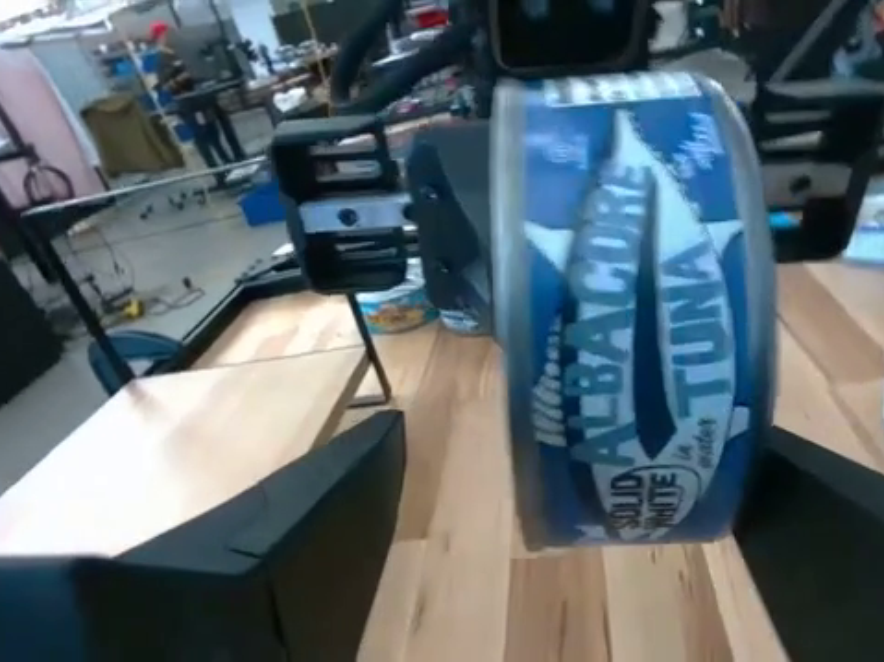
Input: Compute the real length of the blue-labelled albacore tuna tin located at x=628, y=218.
A) 0.014 meters
B) 0.063 meters
C) 0.030 meters
Output: B
Input: How wide is the blue-labelled albacore tuna tin located at x=628, y=218, for grasping purposes?
A) 0.052 meters
B) 0.033 meters
Output: B
Input: What distance is the blue-labelled albacore tuna tin located at x=628, y=218 from the camera at?
A) 0.071 meters
B) 0.134 meters
C) 0.480 meters
D) 0.254 meters
Output: A
